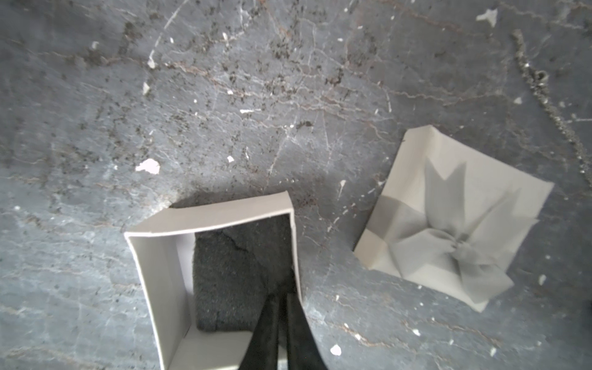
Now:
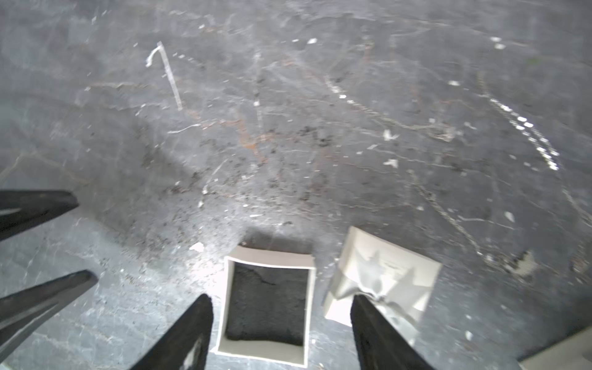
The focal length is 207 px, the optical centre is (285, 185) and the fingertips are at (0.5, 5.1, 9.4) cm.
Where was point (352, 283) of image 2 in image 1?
[416, 215]
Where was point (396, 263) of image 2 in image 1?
[489, 182]
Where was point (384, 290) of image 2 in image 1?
[467, 225]
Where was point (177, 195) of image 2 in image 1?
[98, 70]
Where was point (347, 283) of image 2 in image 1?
[406, 216]
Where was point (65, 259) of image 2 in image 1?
out of view
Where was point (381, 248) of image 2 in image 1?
[469, 159]
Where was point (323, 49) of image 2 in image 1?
out of view
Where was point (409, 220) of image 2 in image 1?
[498, 120]
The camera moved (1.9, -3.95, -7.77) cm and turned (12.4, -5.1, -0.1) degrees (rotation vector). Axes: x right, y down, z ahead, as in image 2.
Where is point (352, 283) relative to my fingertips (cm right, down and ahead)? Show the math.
Same point in image 1: (416, 215)
Lens distortion: small
Corrected for the turn = (416, 215) rotated by (-12.4, 5.1, 0.1) degrees = (453, 267)
Parallax in x = 453 - 352 = 101 px
Pixels from centre = 453 - 285 = 168 px
Depth = (focal length × move right - pixels from centre × move ahead) / parallax = (207 × 1.9 - 168 × (-7.77)) / 101 = (393.3 - (-1305.36)) / 101 = 1698.66 / 101 = 16.8 cm
Right of the camera ≈ 5.4 cm
Down from the camera ≈ 7.4 cm
Offset = (right, down, depth) - fingertips = (5.4, 7.4, 16.8) - (0.5, 5.1, 9.4) = (4.9, 2.3, 7.4) cm
Between the fingers? no
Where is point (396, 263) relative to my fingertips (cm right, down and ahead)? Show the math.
Same point in image 1: (489, 182)
Lens distortion: small
Corrected for the turn = (489, 182) rotated by (-12.4, 5.1, 0.1) degrees = (534, 230)
Parallax in x = 534 - 396 = 138 px
Pixels from centre = 534 - 285 = 249 px
Depth = (focal length × move right - pixels from centre × move ahead) / parallax = (207 × 1.9 - 249 × (-7.77)) / 138 = (393.3 - (-1934.73)) / 138 = 2328.03 / 138 = 16.9 cm
Right of the camera ≈ 9.2 cm
Down from the camera ≈ 5.9 cm
Offset = (right, down, depth) - fingertips = (9.2, 5.9, 16.9) - (0.5, 5.1, 9.4) = (8.7, 0.8, 7.5) cm
Between the fingers? no
